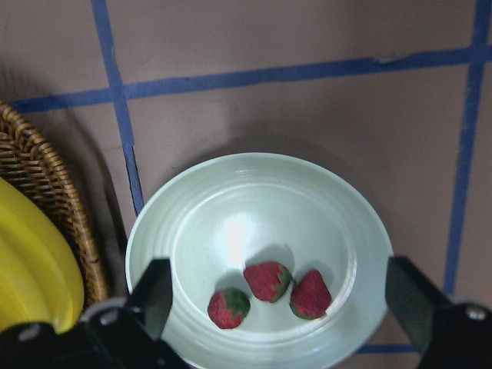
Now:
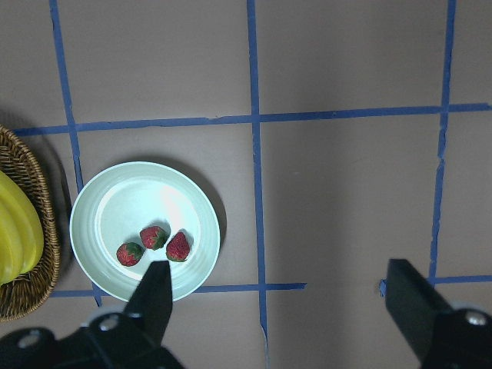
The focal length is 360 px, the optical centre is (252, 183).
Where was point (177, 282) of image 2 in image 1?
[307, 346]
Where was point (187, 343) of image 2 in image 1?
out of view
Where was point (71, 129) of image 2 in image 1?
[116, 95]
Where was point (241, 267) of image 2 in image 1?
hidden
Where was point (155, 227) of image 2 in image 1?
[273, 263]
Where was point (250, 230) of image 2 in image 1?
[437, 263]
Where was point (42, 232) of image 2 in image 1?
[81, 275]
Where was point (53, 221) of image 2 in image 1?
[97, 261]
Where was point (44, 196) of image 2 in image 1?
[79, 222]
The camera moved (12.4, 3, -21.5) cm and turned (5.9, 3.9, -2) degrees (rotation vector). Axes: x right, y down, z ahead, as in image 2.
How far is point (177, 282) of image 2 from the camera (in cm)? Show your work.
In image 1: (307, 346)
Lens distortion: small
Without the rotation = (307, 346) rotated by (-5.9, -3.9, 2) degrees = (278, 393)
Shift in y = 393 − 282 = 111 px
Pixels from centre = 393 − 183 = 210 px
Depth = (focal length × move down − pixels from centre × move ahead) ÷ shift = (360 × 3 − 210 × (-21.5)) ÷ 111 = (1080 − (-4515)) ÷ 111 = 5595 ÷ 111 = 50.4 cm
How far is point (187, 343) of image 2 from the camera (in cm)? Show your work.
In image 1: out of view, so can't triangulate
Estimated depth ≈ 53.4 cm
